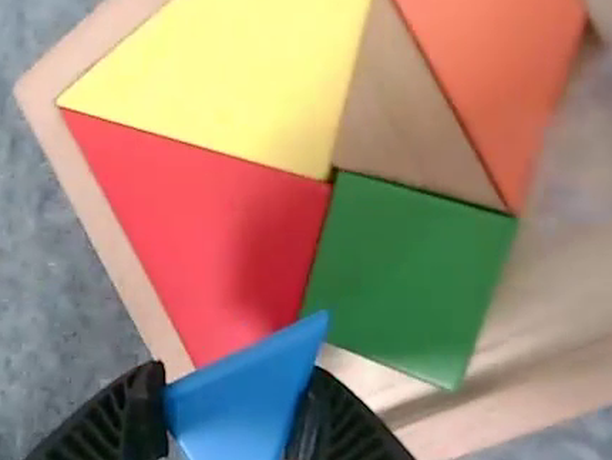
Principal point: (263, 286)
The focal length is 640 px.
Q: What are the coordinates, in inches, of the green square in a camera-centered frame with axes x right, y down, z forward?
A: (1.2, -0.1, 5.0)
